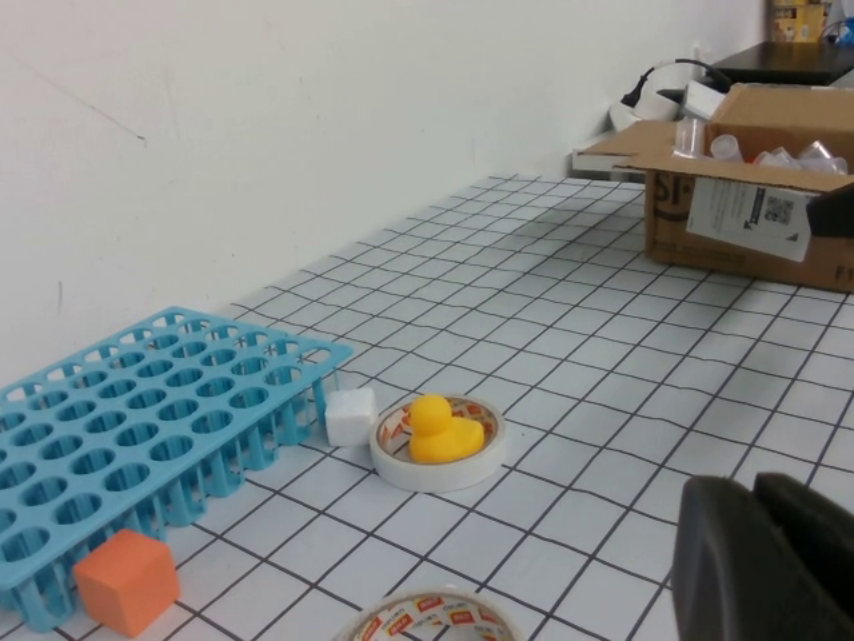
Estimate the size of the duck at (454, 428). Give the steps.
True size ≈ 4.7 cm
Edge pixels: (411, 428), (482, 428)
Size in the image = 482 - 411 = 71 px
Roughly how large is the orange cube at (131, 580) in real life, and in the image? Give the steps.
True size ≈ 5.3 cm
Edge pixels: (88, 613), (170, 552)
Size in the image = sqrt((170 - 88)^2 + (613 - 552)^2) = 102 px
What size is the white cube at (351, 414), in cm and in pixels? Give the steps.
True size ≈ 3.9 cm
Edge pixels: (351, 390), (351, 445)
Size in the image = 445 - 390 = 55 px
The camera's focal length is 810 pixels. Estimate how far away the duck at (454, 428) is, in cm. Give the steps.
Depth = focal length * true size / size in the image = 810 * 4.7 / 71 = 53.6 cm
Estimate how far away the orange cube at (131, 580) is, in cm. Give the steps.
Depth = focal length * true size / size in the image = 810 * 5.3 / 102 = 42.1 cm
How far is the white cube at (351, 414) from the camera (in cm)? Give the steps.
Depth = focal length * true size / size in the image = 810 * 3.9 / 55 = 57.4 cm
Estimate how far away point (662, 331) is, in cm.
68.8
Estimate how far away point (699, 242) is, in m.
0.775
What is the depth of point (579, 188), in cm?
110.1
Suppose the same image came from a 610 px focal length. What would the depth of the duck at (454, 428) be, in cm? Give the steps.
Depth = focal length * true size / size in the image = 610 * 4.7 / 71 = 40.4 cm
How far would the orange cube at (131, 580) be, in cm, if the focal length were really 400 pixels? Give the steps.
Depth = focal length * true size / size in the image = 400 * 5.3 / 102 = 20.8 cm
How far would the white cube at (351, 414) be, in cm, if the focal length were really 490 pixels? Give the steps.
Depth = focal length * true size / size in the image = 490 * 3.9 / 55 = 34.7 cm
